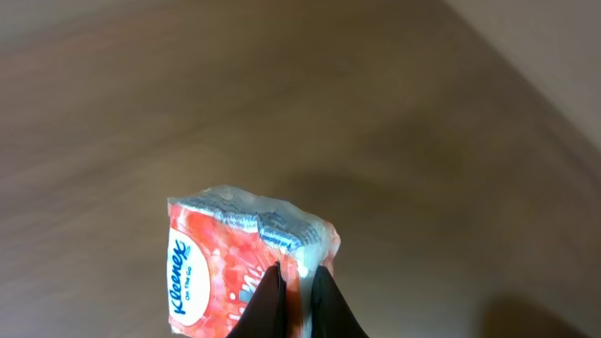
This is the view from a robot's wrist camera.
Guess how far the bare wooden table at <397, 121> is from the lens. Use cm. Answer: 27.7
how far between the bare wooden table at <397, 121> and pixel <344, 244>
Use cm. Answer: 12.5
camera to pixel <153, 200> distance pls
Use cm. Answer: 20.6
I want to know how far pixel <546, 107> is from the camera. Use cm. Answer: 32.5
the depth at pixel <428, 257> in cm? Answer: 23.2
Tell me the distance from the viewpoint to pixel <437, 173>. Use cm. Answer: 26.4
